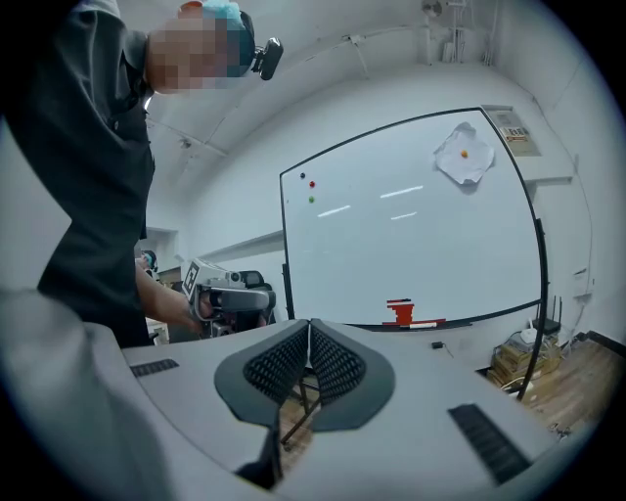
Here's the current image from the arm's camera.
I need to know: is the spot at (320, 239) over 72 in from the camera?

no

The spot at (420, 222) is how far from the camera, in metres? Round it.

Estimated at 0.51 m.

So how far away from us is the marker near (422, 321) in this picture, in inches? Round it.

Close to 19 in.

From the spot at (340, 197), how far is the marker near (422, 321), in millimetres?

Roughly 649 mm in a straight line.

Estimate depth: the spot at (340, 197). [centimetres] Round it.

Somewhere near 68 cm.

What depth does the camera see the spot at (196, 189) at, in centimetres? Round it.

Maybe 262 cm.

